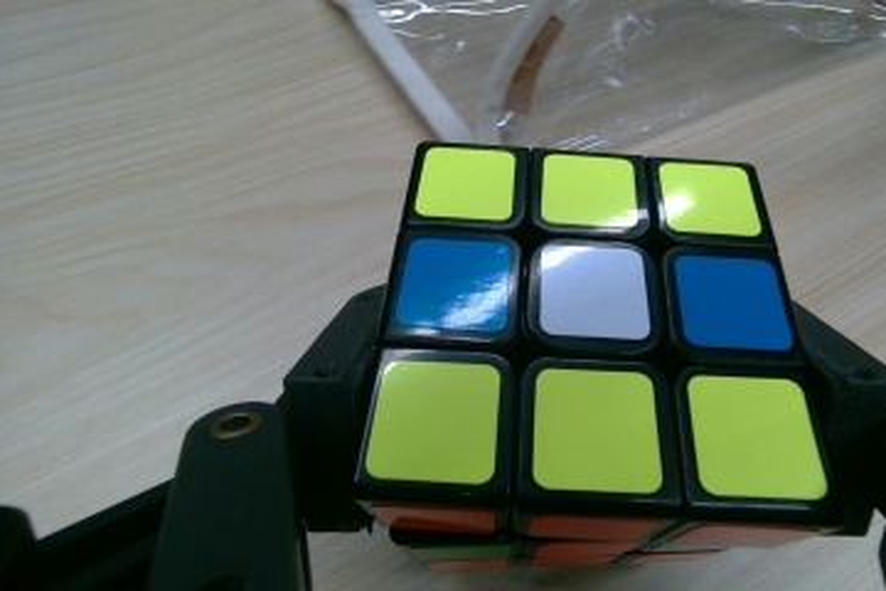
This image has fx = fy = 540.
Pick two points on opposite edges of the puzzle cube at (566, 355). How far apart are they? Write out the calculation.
True size ≈ 5.2 cm
Endpoints: (377, 355), (803, 355)
Size in pixels = 803 - 377 = 426 px
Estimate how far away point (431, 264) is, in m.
0.070
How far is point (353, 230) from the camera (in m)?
0.164
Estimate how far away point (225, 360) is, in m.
0.138
